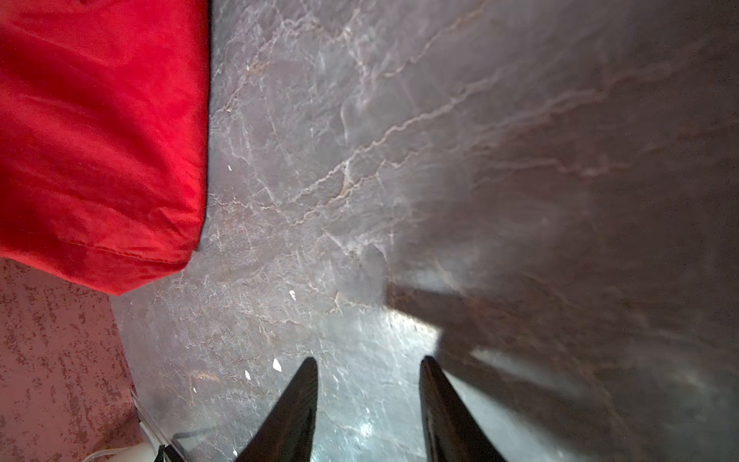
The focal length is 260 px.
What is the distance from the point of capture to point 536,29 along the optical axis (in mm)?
63

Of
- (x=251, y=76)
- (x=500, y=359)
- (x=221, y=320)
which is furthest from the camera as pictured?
(x=221, y=320)

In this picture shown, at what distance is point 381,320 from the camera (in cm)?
11.1

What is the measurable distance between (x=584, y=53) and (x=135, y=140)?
0.705ft

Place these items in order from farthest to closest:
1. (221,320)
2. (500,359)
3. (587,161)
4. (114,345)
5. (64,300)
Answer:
(114,345) → (64,300) → (221,320) → (500,359) → (587,161)

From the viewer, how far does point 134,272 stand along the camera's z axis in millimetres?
189

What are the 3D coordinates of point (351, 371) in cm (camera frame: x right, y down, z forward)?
(-0.7, 6.8, 12.9)

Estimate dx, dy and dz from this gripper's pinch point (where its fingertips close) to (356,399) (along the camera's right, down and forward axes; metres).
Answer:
(-0.004, 0.032, 0.037)

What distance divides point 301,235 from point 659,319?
0.407 ft

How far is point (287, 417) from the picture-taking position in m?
0.068

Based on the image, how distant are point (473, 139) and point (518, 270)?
3.9 cm

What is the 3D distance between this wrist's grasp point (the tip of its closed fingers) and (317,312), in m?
0.048

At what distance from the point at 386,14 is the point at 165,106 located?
140mm

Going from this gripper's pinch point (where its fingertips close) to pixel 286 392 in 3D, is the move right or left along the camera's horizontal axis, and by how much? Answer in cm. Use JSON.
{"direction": "left", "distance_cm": 2.2}

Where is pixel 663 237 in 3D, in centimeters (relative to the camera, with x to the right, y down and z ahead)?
(6.7, 0.3, 5.8)

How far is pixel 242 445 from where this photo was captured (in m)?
0.236

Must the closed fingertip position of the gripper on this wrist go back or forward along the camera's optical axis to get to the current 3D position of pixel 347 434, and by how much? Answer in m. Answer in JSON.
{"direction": "forward", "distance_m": 0.047}

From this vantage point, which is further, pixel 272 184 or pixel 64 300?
pixel 64 300

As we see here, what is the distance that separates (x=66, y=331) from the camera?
18.62 inches

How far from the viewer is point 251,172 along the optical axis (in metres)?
0.143

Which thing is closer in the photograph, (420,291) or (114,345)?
(420,291)

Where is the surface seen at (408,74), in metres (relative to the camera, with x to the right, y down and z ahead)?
(0.014, -0.045, 0.083)

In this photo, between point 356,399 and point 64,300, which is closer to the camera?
point 356,399

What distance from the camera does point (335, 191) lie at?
0.365 ft

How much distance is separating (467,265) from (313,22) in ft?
0.333

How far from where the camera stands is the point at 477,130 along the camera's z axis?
0.075 metres

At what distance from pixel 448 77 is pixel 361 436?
0.158m
